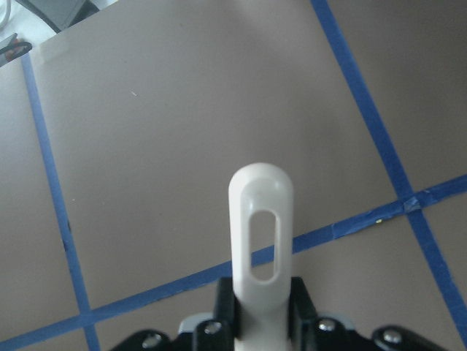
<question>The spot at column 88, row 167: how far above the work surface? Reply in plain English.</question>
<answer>Measured up from the work surface, the spot at column 88, row 167 is at 0.000 m.</answer>
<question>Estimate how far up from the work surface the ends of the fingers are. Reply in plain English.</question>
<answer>To bring its tips level with the work surface, the hand must descend 0.068 m.</answer>
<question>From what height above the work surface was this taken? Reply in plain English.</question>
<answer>The lens's height over the work surface is 0.233 m.</answer>
